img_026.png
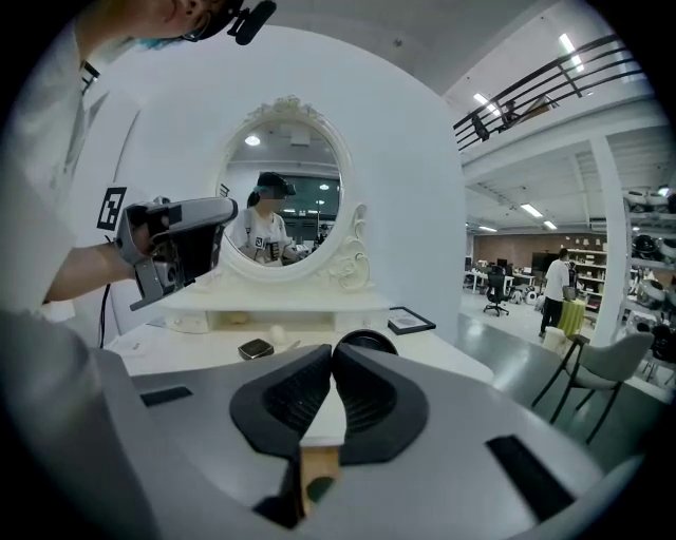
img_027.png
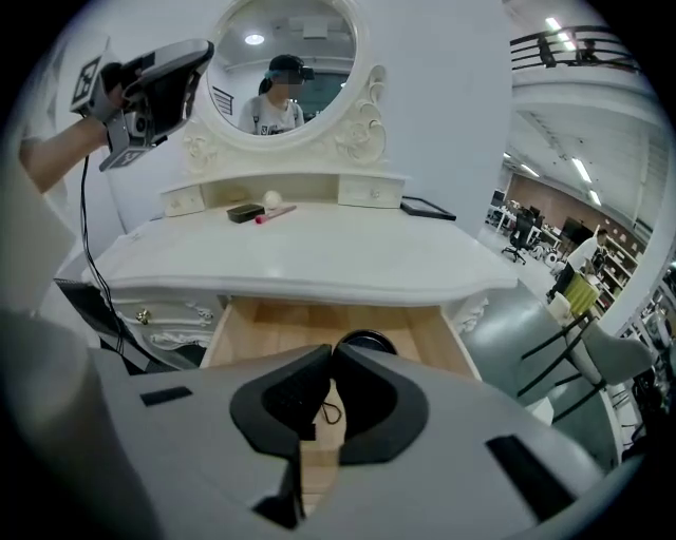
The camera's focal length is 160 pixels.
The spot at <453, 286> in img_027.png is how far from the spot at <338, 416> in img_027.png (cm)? about 21.8 cm
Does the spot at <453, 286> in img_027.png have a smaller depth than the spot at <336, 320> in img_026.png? yes
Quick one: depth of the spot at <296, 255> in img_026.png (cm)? about 56.6 cm
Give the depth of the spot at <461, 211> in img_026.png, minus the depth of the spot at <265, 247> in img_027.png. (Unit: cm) 48.0 cm
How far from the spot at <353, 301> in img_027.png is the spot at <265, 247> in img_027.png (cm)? about 14.3 cm
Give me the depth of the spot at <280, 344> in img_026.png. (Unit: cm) about 38.2 cm
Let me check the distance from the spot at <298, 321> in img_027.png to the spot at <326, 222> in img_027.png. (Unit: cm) about 18.8 cm
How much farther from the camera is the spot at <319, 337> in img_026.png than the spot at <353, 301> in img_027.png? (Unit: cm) 27.6 cm
